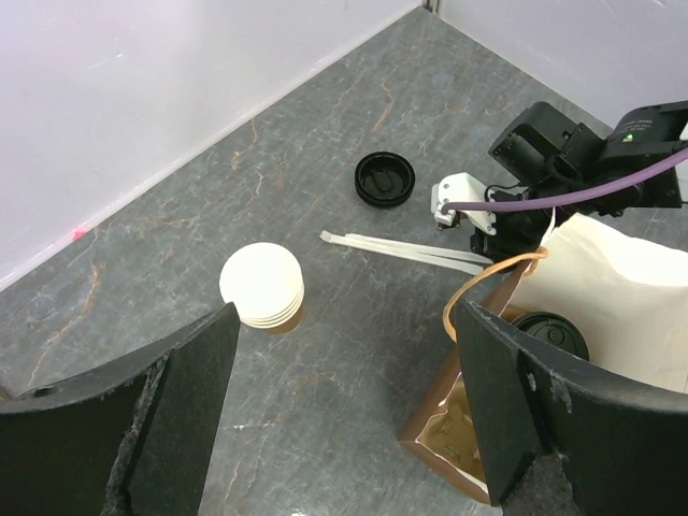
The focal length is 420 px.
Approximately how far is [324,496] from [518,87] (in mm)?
710

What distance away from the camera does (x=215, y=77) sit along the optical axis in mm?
635

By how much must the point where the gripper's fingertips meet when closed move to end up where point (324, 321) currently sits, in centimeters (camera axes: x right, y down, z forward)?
(-3.4, 6.6, 42.3)

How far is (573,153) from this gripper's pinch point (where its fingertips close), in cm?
29.8

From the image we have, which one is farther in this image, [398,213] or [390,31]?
[390,31]

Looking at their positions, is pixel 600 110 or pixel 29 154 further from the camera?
pixel 600 110

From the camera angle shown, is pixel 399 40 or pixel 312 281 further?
pixel 399 40

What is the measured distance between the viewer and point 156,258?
0.619 metres

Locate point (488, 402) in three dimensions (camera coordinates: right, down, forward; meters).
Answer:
(0.038, 0.039, 0.114)

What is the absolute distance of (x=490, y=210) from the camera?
425 millimetres

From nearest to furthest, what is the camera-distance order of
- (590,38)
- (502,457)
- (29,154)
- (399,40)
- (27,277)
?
(502,457) < (29,154) < (27,277) < (590,38) < (399,40)

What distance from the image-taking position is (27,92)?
47.6cm

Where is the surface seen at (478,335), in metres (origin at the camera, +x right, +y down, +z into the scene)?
(0.038, 0.022, 0.123)

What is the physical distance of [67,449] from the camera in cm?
6.1

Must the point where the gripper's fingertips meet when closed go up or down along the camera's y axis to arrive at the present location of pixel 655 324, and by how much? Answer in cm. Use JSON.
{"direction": "down", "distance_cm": 3.6}

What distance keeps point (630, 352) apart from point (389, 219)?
356 mm

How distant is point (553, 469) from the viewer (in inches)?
3.09

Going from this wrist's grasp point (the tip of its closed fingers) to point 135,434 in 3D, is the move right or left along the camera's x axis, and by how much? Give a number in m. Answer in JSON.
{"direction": "left", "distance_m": 0.040}

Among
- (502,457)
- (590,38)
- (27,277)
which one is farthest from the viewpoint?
(590,38)

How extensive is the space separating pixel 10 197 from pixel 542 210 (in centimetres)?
63.7

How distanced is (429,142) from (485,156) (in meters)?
0.093

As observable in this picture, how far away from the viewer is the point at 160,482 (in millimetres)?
91

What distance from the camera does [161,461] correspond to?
91 millimetres

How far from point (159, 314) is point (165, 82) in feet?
1.062

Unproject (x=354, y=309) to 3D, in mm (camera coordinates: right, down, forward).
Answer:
(5, 68, 578)

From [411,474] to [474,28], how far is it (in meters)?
0.800

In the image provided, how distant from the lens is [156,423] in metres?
0.089
